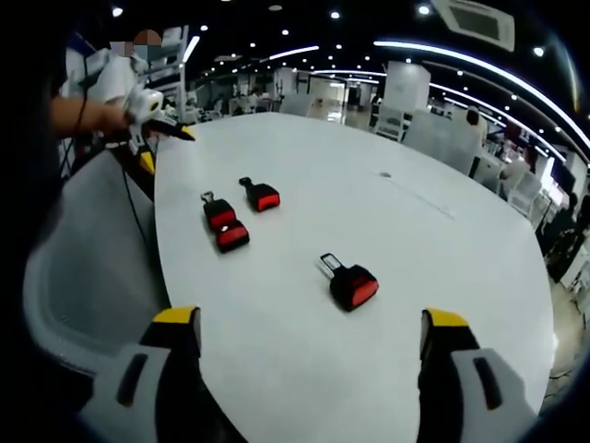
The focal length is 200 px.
<question>Find the depth of point (340, 197). Tell me briefly.</question>
<answer>Roughly 430 millimeters.</answer>
<question>Estimate how far from the lens point (305, 107) is. Tell me briefly.</question>
<answer>1507 millimeters, roughly.</answer>
<question>Need depth of point (431, 267) from the camera. Tell me briefly.</question>
<answer>About 278 millimeters from the camera.</answer>
<question>the depth at point (250, 177)? Tell me briefly.</question>
<answer>486 millimeters, roughly.</answer>
<question>I'd like the distance from the camera to point (348, 258). Tell me briefly.</question>
<answer>I'd say 289 millimeters.</answer>
<question>I'd like to know the distance between point (331, 145) and point (348, 258). Tell me briefly.</question>
<answer>It's about 627 millimeters.</answer>
